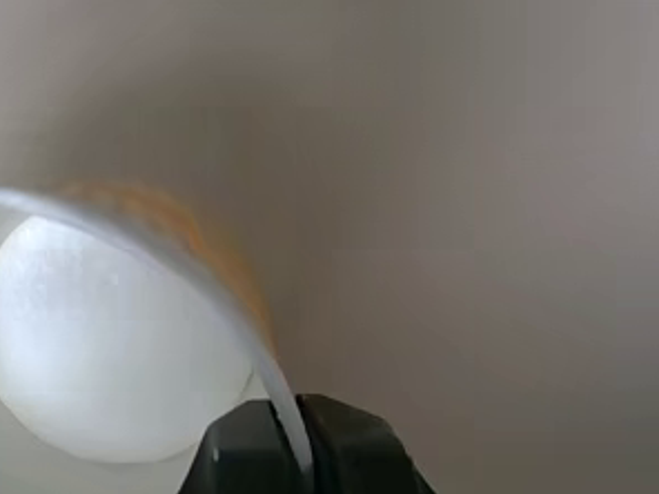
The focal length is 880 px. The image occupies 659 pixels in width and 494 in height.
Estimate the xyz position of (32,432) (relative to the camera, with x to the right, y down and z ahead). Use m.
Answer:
(-0.054, 0.034, 0.153)

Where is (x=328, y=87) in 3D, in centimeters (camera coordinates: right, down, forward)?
(-0.1, -2.8, 16.3)

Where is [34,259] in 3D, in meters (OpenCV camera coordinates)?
(-0.050, 0.002, 0.144)

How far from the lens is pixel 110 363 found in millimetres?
150

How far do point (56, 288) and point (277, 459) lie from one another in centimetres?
8.3

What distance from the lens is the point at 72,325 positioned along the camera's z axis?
0.148 meters

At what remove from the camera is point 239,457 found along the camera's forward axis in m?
0.075

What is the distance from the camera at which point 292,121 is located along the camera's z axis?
16.5cm

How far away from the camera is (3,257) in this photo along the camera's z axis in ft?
0.470

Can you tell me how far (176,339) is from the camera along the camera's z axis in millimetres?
150

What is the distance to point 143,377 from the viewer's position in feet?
0.496

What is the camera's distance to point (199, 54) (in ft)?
0.566

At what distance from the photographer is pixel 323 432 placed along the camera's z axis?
80mm
